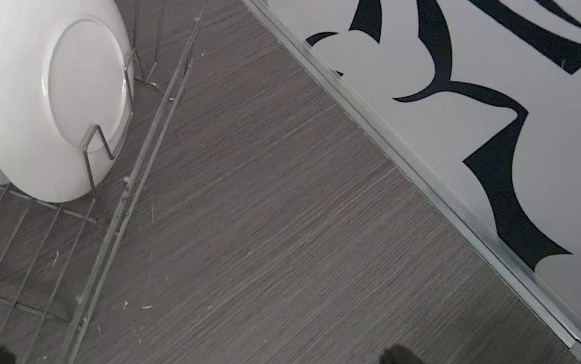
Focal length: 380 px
The surface at 527,173 is less than 600 millimeters from camera, true? Yes or no? Answer: Yes.
Estimate depth: the surface at 263,345. Answer: 321 millimeters.
Would the surface at 151,291 be farther from the viewpoint than the surface at 379,116? Yes or no? Answer: No.
distance camera the surface at 279,98 Answer: 433 millimeters.
What depth would a depth sensor at the camera report for the surface at 329,182? Answer: 404 millimeters.
Please compute the straight-line distance between the surface at 263,345 and the surface at 379,116. Answer: 310 millimeters.
The surface at 437,252 is how far from the camera? Answer: 404 millimeters.
Estimate how far the surface at 437,252 lies from the surface at 279,98 in the physical scene. Answer: 210 millimeters.
